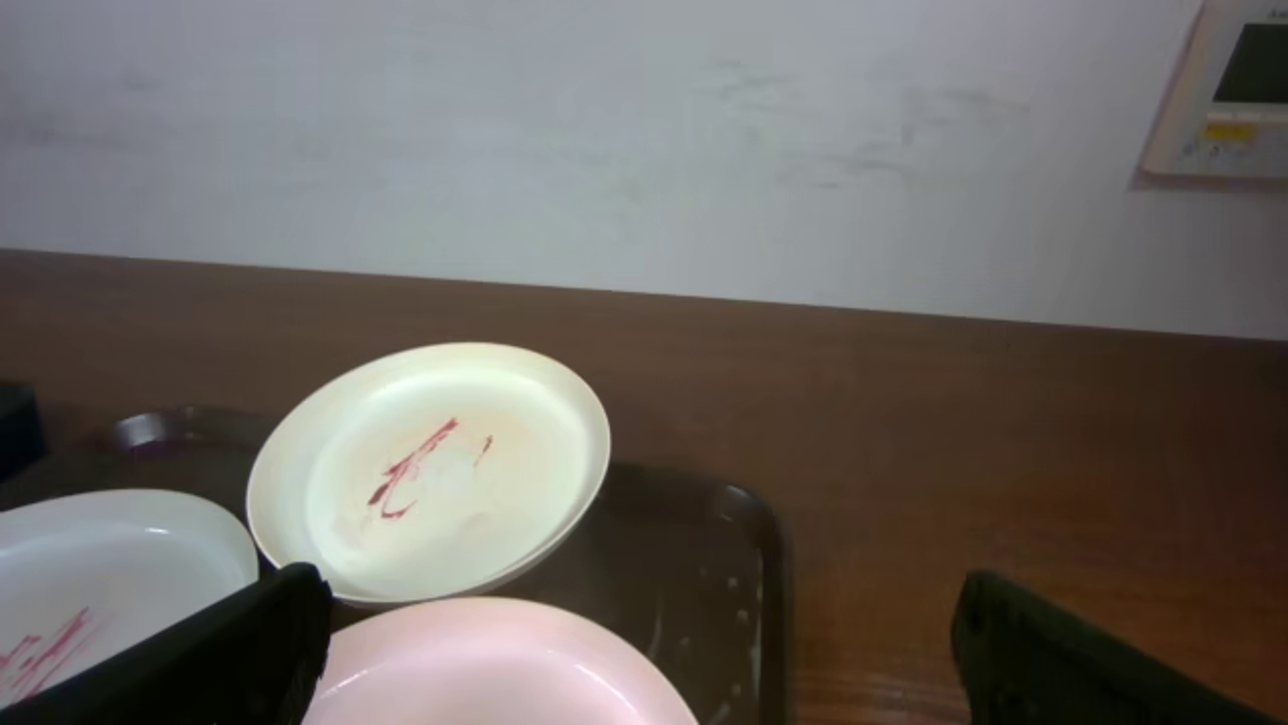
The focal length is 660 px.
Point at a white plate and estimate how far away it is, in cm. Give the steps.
Pixel: (433, 468)
Edges: (248, 506), (606, 440)
Apparent size = sqrt((606 - 248)**2 + (506 - 440)**2) = 364 px
Physical size ~ 18.3 cm
Distance from the camera = focal length * physical size / apparent size = 660 * 18.3 / 364 = 33.2 cm
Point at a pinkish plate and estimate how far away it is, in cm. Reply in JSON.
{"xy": [506, 665], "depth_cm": 26.2}
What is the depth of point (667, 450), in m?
0.415
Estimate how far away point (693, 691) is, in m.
0.265
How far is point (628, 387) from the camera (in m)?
0.483
